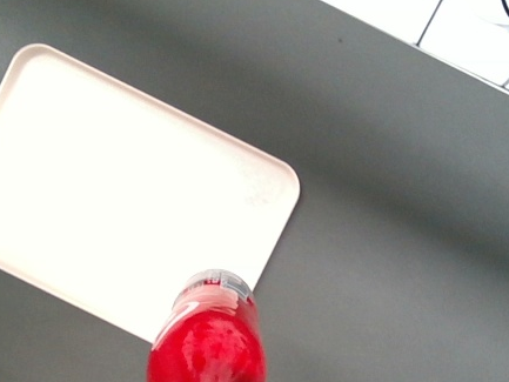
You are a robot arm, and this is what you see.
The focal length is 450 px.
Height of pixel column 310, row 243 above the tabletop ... 0.0cm
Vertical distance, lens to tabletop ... 55.8cm
